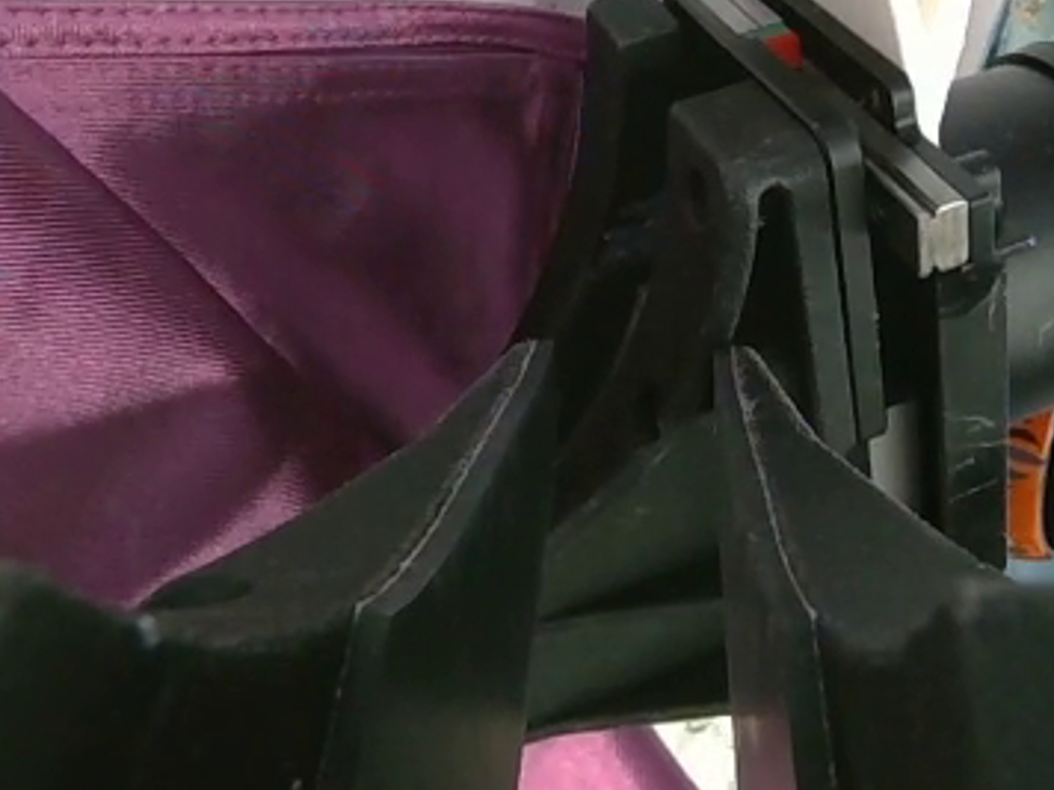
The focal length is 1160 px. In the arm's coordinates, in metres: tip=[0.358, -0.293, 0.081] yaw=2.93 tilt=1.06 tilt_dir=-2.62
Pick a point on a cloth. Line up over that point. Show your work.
Cloth: at (96, 279)
Going straight down, the gripper lands at: (630, 373)
Offset right in the picture ≈ -0.037 m
Offset up in the picture ≈ 0.011 m
Picture right, in the arm's axes = (cos(yaw), sin(yaw)) = (cos(2.93), sin(2.93)) = (-0.978, 0.210)
Picture up, in the arm's axes = (-sin(yaw), cos(yaw)) = (-0.210, -0.978)
Move = offset right × picture right + offset up × picture up = -0.037 × (-0.978, 0.210) + 0.011 × (-0.210, -0.978) = (0.034, -0.019) m
Goal = tip + move = (0.358, -0.293) + (0.034, -0.019) = (0.392, -0.312) m
Length of the move = √(0.034² + (-0.019)²) = 0.039 m
Lined up to begin with (within 0.02 m)? 0.039 ≥ 0.02, so no
